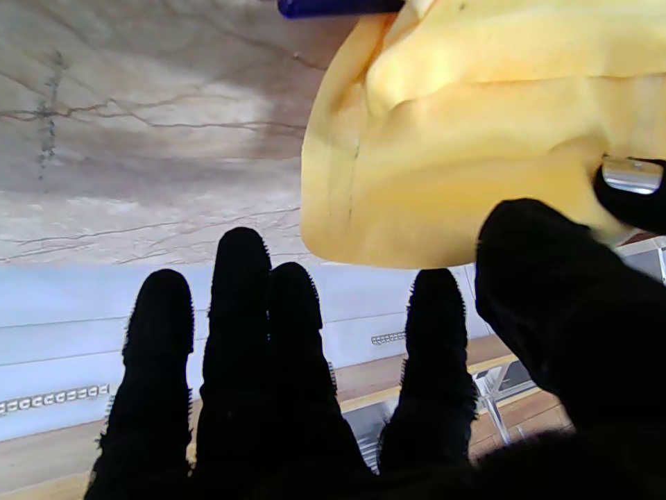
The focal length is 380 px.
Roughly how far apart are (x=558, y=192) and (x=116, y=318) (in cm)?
30.9

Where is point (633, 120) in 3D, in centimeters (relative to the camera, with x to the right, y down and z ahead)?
(10.0, -4.3, 13.3)

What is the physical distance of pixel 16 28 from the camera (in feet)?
0.284

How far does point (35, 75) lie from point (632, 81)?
185 mm

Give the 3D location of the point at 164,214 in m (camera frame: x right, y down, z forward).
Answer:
(-0.097, -0.021, 0.211)

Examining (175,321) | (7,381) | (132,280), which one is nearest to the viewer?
(175,321)

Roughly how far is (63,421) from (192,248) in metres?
0.153

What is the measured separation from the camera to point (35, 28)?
0.288 feet

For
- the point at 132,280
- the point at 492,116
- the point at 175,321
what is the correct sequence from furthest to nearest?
the point at 132,280 > the point at 492,116 > the point at 175,321

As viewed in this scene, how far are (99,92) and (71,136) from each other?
0.095 feet

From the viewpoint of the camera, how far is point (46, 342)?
0.860ft

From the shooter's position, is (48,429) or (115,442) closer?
(115,442)

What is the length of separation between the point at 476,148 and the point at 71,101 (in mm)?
132

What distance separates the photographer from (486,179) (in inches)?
5.09

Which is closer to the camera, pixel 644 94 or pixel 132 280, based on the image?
pixel 644 94

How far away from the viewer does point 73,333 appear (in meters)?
0.274

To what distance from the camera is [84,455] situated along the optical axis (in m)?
0.258

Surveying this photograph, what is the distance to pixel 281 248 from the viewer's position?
1.047 ft

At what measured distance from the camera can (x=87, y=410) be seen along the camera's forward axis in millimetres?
267

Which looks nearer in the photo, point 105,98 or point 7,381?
point 105,98

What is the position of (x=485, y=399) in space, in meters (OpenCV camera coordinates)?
(0.195, 0.193, 0.503)

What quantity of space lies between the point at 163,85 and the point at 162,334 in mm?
76

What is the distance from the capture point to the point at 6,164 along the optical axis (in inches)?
5.42
